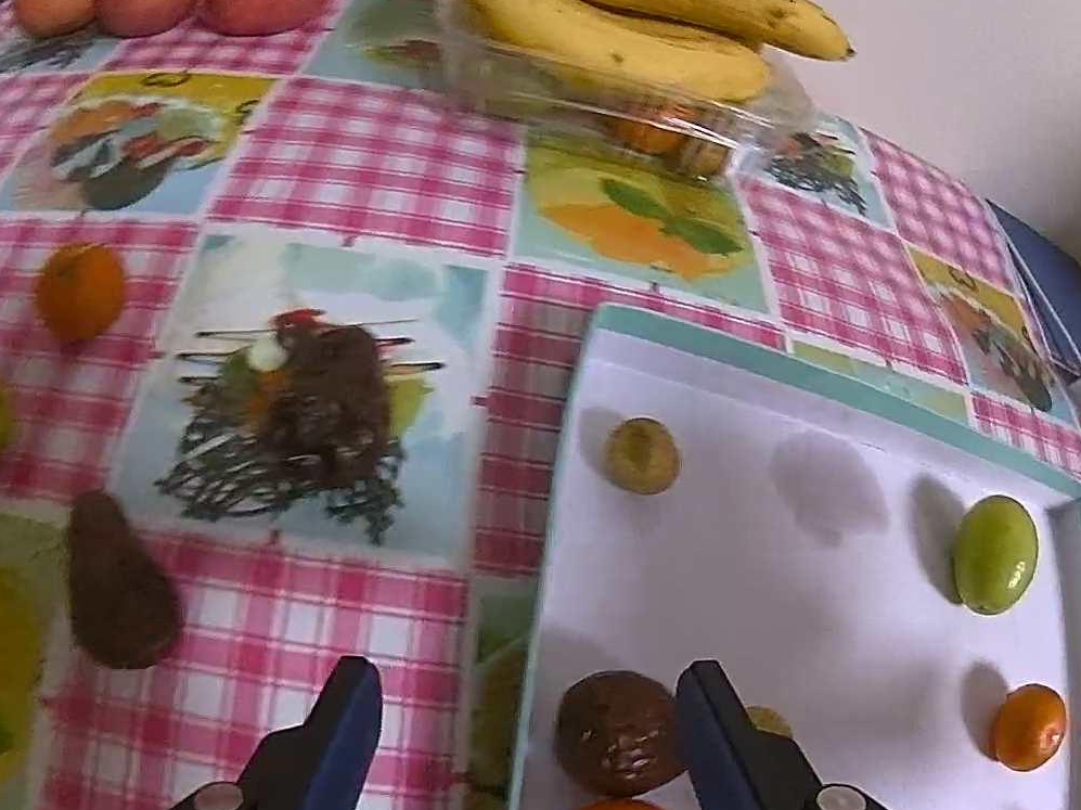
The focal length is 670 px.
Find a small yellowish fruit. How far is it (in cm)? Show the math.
Location: (642, 457)
Opposite edges: (641, 418), (641, 495)
Size in the image = 495 - 418 = 77 px
Physical size ≈ 2.4 cm
Depth = focal length × physical size / size in the image = 670 × 2.4 / 77 = 20.9 cm
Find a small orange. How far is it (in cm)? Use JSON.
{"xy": [1029, 728], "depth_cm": 19.3}
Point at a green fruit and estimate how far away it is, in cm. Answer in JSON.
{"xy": [994, 554], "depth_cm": 21.4}
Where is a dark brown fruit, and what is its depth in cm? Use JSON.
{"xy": [620, 733], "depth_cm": 16.2}
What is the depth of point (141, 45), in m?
0.277
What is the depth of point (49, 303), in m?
0.178
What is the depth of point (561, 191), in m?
0.272
